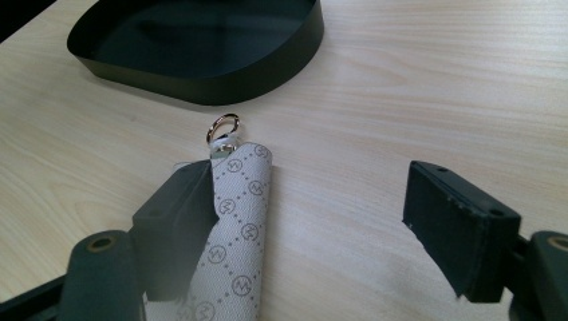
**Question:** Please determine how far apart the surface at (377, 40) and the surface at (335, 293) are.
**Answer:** 183 millimeters

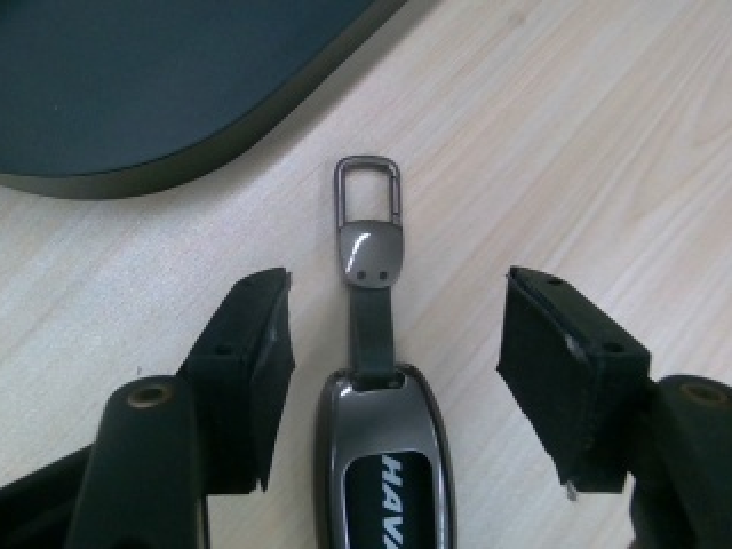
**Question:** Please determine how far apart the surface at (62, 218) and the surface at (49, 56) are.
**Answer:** 49 millimeters

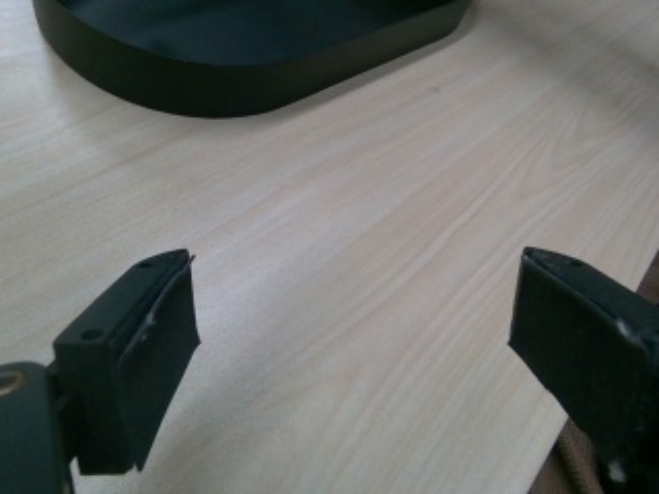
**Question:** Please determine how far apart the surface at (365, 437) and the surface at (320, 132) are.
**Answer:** 139 millimeters

